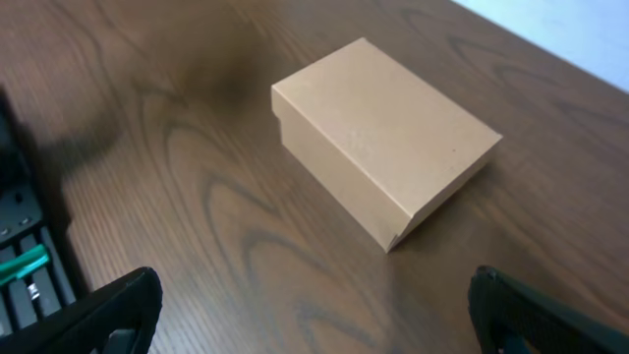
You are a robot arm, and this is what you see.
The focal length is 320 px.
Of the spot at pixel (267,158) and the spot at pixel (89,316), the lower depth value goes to the spot at pixel (89,316).
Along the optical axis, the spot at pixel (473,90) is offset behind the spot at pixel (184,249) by thirteen centimetres.
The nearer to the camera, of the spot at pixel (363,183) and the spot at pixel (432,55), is the spot at pixel (363,183).
